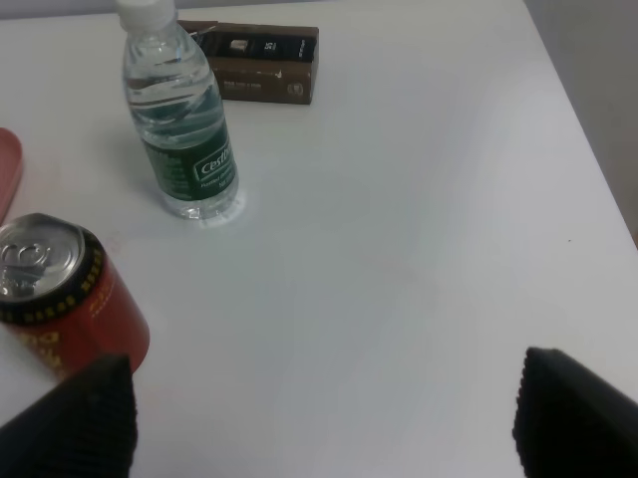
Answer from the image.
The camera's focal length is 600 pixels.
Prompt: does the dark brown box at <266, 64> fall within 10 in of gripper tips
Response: no

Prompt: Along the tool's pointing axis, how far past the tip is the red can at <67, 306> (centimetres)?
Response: 17.5

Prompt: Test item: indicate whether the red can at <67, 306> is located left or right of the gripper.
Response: left

